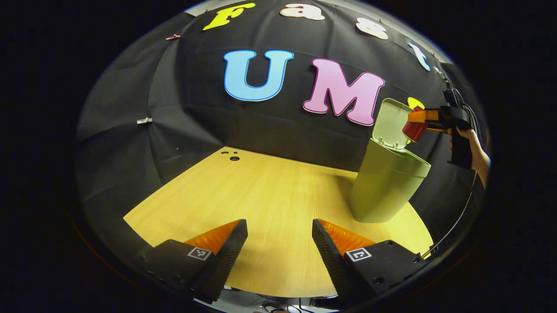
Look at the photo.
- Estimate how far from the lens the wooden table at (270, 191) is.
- Estimated at 52.2 cm.
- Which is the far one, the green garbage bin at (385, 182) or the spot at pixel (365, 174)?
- The spot at pixel (365, 174), I'd say.
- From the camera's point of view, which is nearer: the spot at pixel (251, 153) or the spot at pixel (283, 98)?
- Looks like the spot at pixel (283, 98).
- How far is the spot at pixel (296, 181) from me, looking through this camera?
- 61.2 cm, roughly.
